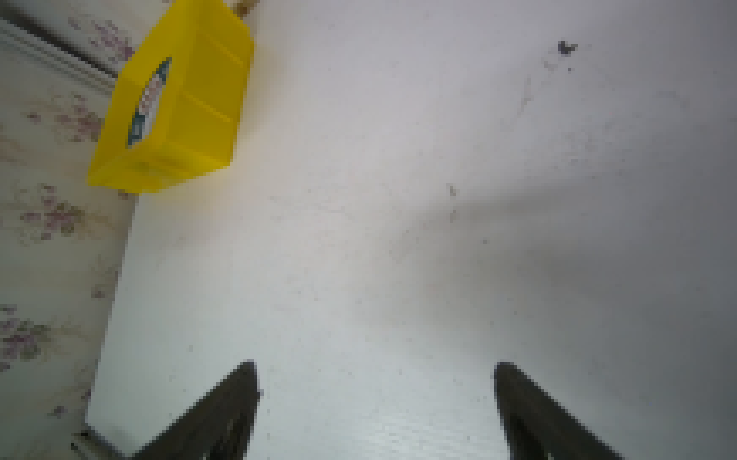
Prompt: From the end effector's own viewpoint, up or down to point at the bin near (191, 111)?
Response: In the camera picture, the vertical way to aim at the bin near (191, 111) is up.

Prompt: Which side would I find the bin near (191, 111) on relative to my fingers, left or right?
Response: To reach the bin near (191, 111), the hand has to go left.

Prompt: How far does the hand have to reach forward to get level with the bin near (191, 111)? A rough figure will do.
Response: The remaining forward travel before the fingers are even with the bin near (191, 111) is 311 mm.

